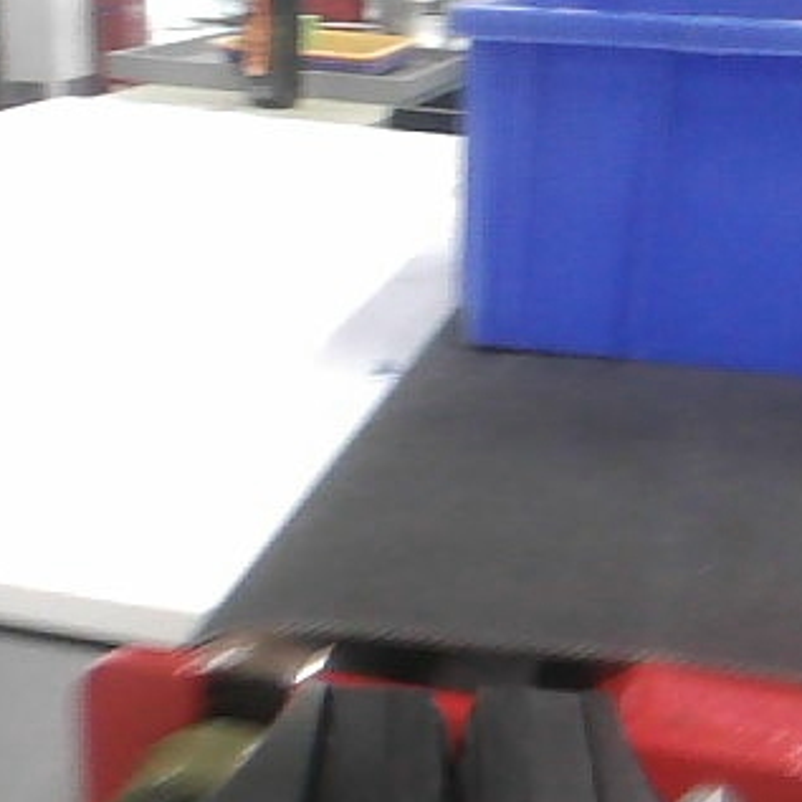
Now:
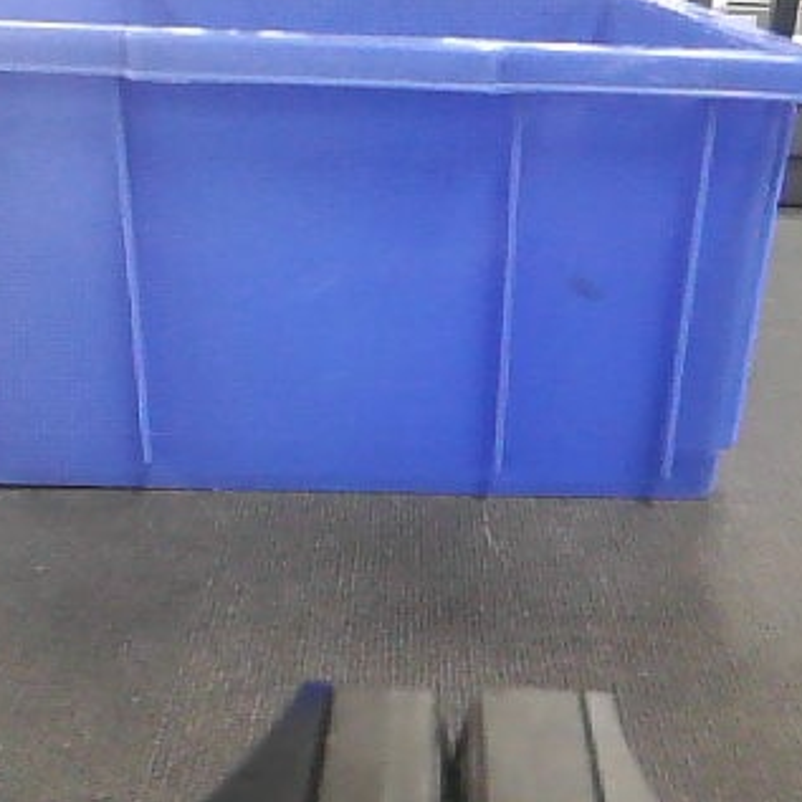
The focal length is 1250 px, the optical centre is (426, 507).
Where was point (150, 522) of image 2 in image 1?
[635, 378]
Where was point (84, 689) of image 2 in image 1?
[623, 465]
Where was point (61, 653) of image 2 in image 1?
[601, 445]
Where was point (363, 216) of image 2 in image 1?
out of view
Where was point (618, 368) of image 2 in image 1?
out of view
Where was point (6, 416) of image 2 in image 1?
[537, 295]
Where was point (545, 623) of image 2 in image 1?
out of view
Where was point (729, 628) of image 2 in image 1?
out of view
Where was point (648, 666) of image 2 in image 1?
out of view
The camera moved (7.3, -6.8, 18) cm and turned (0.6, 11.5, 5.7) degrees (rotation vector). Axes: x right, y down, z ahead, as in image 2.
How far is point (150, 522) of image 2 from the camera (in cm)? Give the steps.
In image 1: (635, 378)
Lens distortion: small
Without the rotation = (635, 378) rotated by (-0.6, -11.5, -5.7) degrees = (370, 385)
Parallax in x = 370 - 150 = 220 px
Pixels from centre = 370 - 426 = -56 px
Depth = (focal length · move right - pixels from centre · move ahead) / parallax = (1250 · 7.3 - (-56) · 18) / 220 = (9125 - (-1008)) / 220 = 10133 / 220 = 46.1 cm
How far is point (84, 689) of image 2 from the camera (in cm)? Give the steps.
In image 1: (623, 465)
Lens distortion: small
Without the rotation = (623, 465) rotated by (-0.6, -11.5, -5.7) degrees = (366, 472)
Parallax in x = 366 - 84 = 282 px
Pixels from centre = 366 - 426 = -60 px
Depth = (focal length · move right - pixels from centre · move ahead) / parallax = (1250 · 7.3 - (-60) · 18) / 282 = (9125 - (-1080)) / 282 = 10205 / 282 = 36.2 cm
